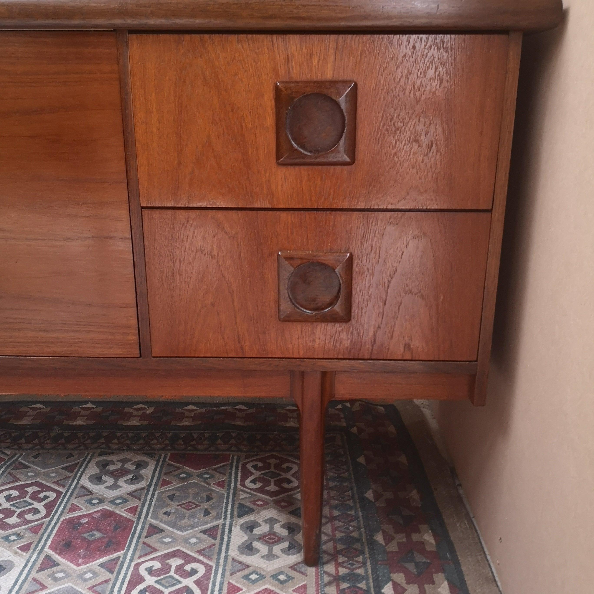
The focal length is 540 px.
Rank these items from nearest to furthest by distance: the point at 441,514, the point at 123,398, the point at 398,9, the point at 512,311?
1. the point at 398,9
2. the point at 512,311
3. the point at 441,514
4. the point at 123,398

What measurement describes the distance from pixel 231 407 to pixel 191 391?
1.47 ft

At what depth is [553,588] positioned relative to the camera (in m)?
0.53

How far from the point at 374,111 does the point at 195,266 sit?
24cm

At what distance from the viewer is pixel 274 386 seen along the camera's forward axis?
25.6 inches

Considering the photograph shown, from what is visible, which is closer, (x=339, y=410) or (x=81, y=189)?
(x=81, y=189)

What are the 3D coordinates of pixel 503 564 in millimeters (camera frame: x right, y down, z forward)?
(255, 330, 666)

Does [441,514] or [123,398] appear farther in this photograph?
[123,398]

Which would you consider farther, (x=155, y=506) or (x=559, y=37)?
(x=155, y=506)

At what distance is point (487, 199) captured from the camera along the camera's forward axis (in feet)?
1.81

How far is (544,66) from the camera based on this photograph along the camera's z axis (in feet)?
1.90

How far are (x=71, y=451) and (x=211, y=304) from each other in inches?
21.0

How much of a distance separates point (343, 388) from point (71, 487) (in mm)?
496

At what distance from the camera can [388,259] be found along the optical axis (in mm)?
572

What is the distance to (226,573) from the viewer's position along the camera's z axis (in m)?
0.69

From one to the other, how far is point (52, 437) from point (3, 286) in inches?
19.4

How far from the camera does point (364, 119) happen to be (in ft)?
1.76

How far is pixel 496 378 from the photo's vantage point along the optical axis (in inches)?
28.1

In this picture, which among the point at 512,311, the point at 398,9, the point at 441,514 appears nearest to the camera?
the point at 398,9

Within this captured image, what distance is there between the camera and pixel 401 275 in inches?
22.7

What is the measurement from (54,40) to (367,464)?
0.75m

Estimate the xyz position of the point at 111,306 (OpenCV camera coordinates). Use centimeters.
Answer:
(-21, 1, 60)

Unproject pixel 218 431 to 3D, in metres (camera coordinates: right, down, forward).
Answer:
(-0.15, 0.25, 1.01)
